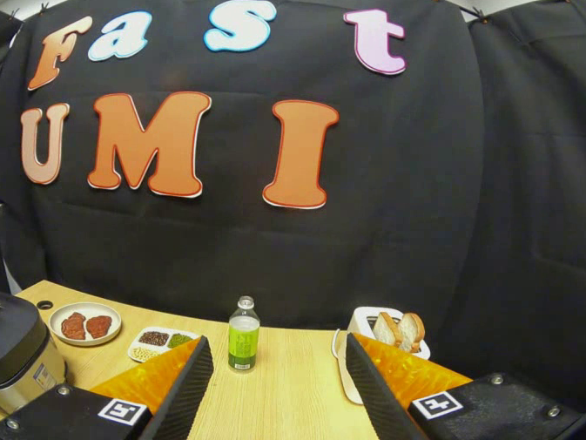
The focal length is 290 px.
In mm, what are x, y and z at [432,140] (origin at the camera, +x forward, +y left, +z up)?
(701, -404, 253)

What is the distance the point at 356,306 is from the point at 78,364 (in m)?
0.746

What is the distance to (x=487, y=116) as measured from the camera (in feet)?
2.264

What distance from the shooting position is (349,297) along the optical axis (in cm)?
75.8

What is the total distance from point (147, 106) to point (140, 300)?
0.645m

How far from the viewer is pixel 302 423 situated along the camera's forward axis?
36.8 centimetres

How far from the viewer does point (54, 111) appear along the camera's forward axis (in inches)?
22.35

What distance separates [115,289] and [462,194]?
3.671 ft

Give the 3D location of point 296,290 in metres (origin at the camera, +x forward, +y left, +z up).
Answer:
(0.748, -0.012, -0.220)

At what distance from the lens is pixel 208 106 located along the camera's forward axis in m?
0.640

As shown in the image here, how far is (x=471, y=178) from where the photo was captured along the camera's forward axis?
0.722m

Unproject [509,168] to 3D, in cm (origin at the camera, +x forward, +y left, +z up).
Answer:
(62.0, -64.0, 16.4)

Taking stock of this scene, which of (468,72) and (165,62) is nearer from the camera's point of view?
(165,62)

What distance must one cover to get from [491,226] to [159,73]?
105.2 centimetres

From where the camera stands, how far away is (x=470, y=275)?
0.704 meters

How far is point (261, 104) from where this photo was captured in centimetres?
65.5

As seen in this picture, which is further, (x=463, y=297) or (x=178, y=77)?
(x=463, y=297)

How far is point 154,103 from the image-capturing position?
0.615 metres

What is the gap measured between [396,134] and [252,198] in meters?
0.437

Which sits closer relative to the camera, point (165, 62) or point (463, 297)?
point (165, 62)

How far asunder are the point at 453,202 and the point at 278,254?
1.765ft
